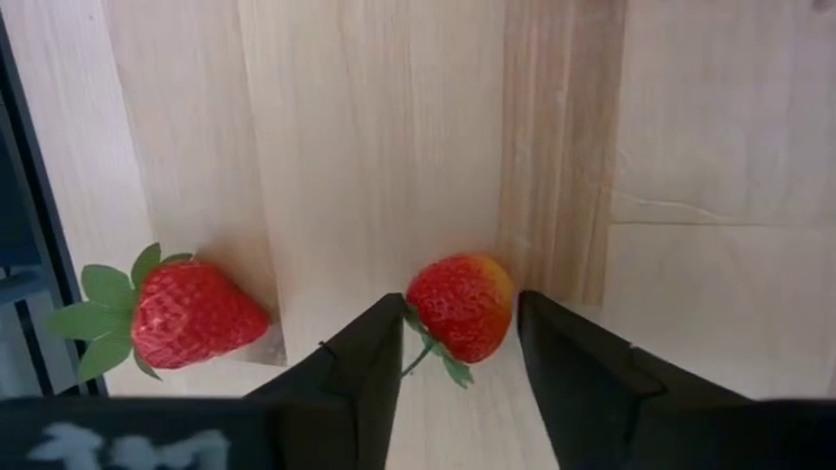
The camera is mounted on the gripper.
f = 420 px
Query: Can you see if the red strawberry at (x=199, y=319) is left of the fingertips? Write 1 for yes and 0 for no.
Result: 1
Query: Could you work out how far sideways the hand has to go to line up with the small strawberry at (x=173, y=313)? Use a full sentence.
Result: For the fingers to line up with the small strawberry at (x=173, y=313), the hand should shift 7.4 cm left.
